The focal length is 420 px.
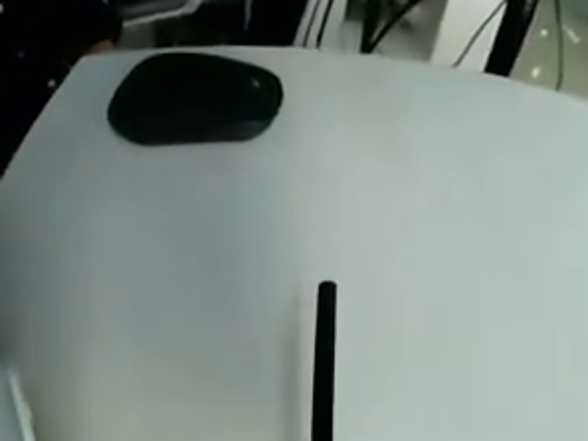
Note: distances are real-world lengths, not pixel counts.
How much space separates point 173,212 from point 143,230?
17 millimetres

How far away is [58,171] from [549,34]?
325.2 cm

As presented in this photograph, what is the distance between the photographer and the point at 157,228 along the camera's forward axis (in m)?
0.186

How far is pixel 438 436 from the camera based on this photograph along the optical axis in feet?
0.434

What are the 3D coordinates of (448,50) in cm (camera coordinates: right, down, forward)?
(66.4, -76.2, 164.9)

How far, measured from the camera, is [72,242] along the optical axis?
0.179 meters

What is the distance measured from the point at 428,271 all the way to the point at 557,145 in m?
0.168

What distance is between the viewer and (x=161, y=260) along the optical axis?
175 mm

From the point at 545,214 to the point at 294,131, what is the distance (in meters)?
0.151

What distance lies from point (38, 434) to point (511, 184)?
10.45 inches

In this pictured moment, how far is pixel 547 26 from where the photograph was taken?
2.515 m

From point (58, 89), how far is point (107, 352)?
213 millimetres

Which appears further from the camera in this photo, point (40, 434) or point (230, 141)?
point (230, 141)

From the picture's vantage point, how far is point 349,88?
26.8 centimetres

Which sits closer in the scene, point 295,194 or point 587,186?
point 295,194

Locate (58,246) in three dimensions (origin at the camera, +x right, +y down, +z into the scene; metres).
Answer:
(-0.112, 0.010, 0.177)

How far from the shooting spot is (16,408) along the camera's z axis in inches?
3.65

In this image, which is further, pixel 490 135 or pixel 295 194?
pixel 490 135

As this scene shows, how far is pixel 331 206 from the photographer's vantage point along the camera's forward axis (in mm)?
200

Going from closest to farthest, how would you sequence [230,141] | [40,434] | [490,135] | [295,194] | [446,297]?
[40,434], [446,297], [295,194], [230,141], [490,135]

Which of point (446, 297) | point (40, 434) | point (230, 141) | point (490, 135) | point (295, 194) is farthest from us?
point (490, 135)

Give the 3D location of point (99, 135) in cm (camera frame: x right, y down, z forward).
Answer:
(-11.5, -5.3, 22.9)

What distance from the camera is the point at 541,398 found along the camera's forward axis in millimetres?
141
